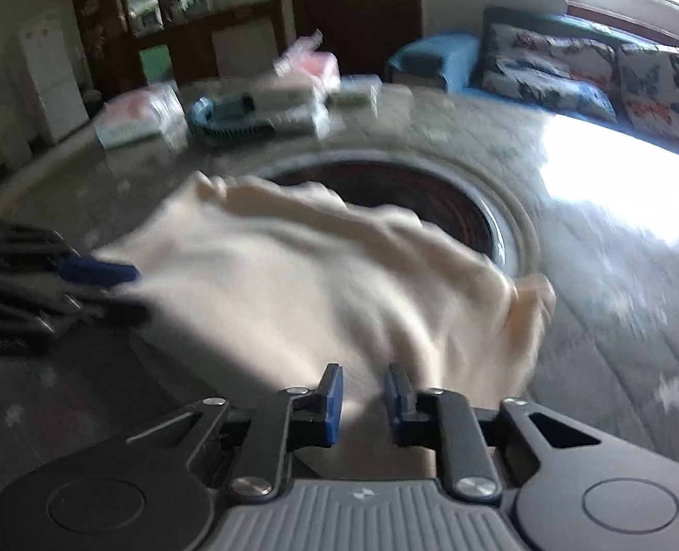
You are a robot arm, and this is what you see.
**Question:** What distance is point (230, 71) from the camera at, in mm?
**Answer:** 2412 mm

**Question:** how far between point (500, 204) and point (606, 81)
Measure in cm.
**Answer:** 162.3 cm

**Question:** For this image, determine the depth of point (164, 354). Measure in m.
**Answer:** 0.198 m

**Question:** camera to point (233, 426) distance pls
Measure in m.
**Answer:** 0.079 m

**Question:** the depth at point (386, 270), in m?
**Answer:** 0.206 m

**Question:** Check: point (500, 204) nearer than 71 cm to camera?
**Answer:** yes

